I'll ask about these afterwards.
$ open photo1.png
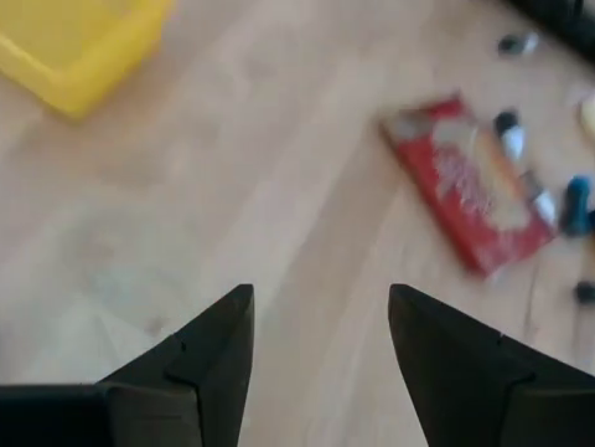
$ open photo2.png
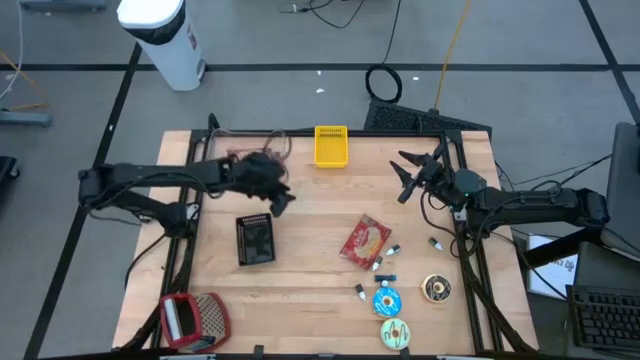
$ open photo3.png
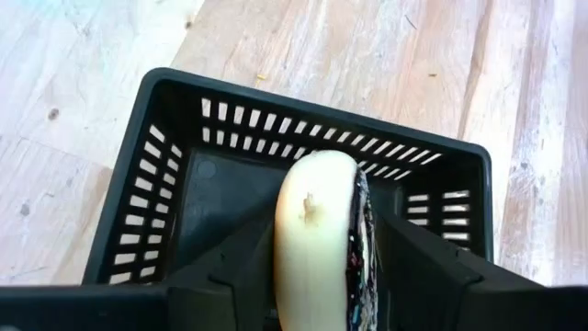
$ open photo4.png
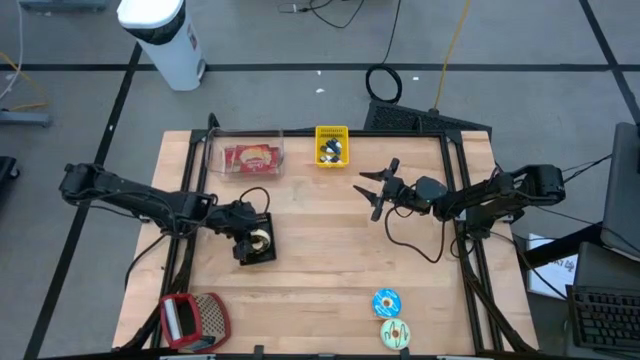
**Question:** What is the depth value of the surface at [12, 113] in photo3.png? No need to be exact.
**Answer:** Approx. 0.14 meters.

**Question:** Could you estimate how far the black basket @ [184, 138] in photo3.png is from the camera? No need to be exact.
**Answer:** Approx. 0.15 meters.

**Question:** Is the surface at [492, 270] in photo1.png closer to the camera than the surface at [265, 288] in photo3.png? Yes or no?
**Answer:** No.

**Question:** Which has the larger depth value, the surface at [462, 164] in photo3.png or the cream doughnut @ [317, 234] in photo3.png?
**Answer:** The surface at [462, 164] in photo3.png.

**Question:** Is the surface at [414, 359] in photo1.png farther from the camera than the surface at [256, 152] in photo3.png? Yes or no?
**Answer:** No.

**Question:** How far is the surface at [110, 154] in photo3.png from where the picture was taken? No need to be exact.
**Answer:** Approx. 0.15 meters.

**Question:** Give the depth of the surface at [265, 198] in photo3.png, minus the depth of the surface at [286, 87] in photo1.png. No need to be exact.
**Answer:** -0.16 meters.

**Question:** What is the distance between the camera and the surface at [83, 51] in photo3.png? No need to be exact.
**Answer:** Approx. 0.16 meters.

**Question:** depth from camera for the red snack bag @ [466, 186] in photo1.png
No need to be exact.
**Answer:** Approx. 0.34 meters.

